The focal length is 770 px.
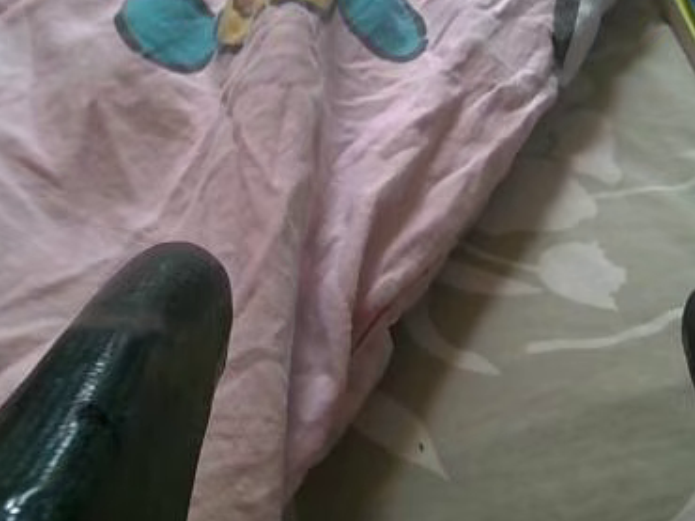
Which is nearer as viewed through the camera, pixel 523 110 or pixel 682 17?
pixel 523 110

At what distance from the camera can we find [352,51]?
270 millimetres

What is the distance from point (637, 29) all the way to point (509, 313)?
170 mm

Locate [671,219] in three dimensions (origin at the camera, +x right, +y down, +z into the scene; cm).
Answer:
(11.9, -1.5, 26.9)

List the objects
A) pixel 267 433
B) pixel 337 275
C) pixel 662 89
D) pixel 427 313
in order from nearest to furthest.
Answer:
1. pixel 267 433
2. pixel 337 275
3. pixel 427 313
4. pixel 662 89

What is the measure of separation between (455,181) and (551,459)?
0.091 meters

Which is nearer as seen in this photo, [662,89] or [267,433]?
[267,433]

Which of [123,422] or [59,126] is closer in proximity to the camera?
[123,422]

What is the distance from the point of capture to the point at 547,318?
0.244 meters

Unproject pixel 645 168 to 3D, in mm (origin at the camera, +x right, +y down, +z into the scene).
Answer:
(116, -36, 287)

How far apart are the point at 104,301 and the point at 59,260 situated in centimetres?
15.2

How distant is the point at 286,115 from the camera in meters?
0.217

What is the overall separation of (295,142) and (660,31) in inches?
8.18

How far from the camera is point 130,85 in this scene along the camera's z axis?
0.261m

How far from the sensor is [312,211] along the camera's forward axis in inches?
8.51

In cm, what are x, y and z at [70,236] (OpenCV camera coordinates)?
(-8.3, -0.7, 23.1)

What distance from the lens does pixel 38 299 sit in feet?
0.709

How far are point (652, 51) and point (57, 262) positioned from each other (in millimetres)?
258

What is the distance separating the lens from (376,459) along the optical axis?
223 mm

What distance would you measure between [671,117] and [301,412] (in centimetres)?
20.7

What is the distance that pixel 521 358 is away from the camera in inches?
9.32

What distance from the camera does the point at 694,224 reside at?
0.266 metres

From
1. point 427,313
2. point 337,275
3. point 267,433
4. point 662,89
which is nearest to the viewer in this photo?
point 267,433
